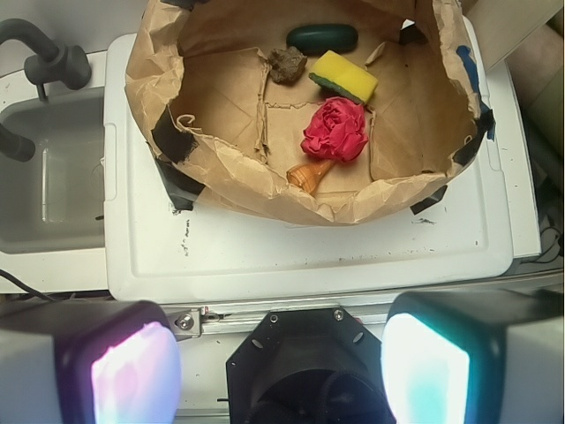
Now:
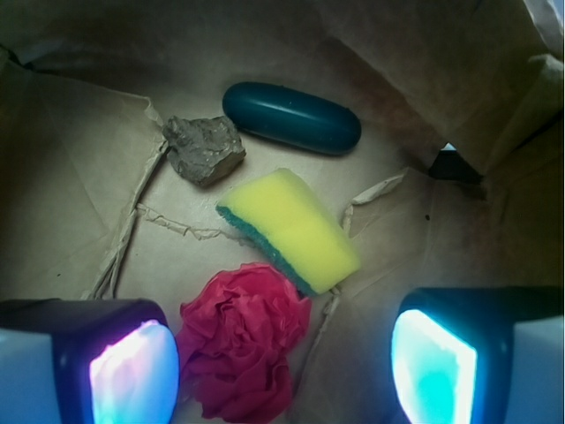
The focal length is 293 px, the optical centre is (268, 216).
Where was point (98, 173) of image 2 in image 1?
[238, 94]
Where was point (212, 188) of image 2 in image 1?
[295, 84]
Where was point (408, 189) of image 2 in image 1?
[391, 53]
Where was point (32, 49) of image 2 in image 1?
[187, 43]
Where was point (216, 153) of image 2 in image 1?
[297, 58]
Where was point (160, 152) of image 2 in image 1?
[266, 72]
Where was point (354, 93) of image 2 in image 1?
[348, 16]
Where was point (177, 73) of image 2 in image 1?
[259, 37]
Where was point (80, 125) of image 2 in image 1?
[220, 76]
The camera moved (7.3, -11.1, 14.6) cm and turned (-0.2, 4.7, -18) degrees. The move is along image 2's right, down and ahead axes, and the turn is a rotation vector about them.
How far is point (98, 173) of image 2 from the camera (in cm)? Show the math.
Same point in image 1: (238, 94)
Lens distortion: small
Without the rotation = (238, 94) rotated by (0.2, -4.7, 18) degrees = (254, 85)
Disparity in x = 254 - 98 = 156 px
Pixels from centre = 254 - 268 = -14 px
Depth = (focal length × move right - pixels from centre × move ahead) / disparity = (293 × 7.3 - (-14) × 14.6) / 156 = (2138.9 - (-204.4)) / 156 = 2343.3 / 156 = 15.0 cm
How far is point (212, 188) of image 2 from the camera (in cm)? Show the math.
Same point in image 1: (295, 84)
Lens distortion: small
Without the rotation = (295, 84) rotated by (0.2, -4.7, 18) degrees = (311, 95)
Disparity in x = 311 - 212 = 99 px
Pixels from centre = 311 - 268 = 43 px
Depth = (focal length × move right - pixels from centre × move ahead) / disparity = (293 × 7.3 - 43 × 14.6) / 99 = (2138.9 - 627.8) / 99 = 1511.1 / 99 = 15.3 cm
